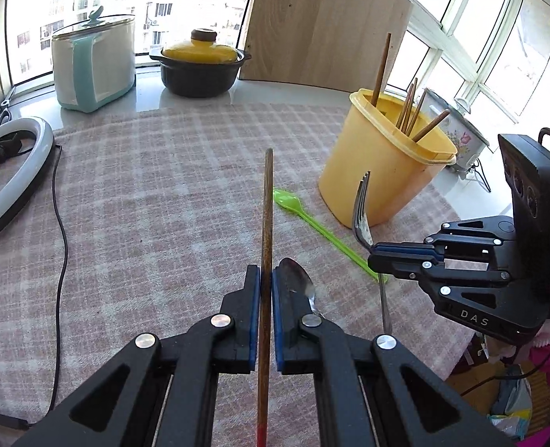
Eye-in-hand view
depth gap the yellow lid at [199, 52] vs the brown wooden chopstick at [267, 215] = 180 mm
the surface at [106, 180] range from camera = 231 mm
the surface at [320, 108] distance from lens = 494 mm
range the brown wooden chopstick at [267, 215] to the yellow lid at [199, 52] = 360 mm
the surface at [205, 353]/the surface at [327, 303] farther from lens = the surface at [327, 303]
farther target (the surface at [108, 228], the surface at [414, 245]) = the surface at [108, 228]
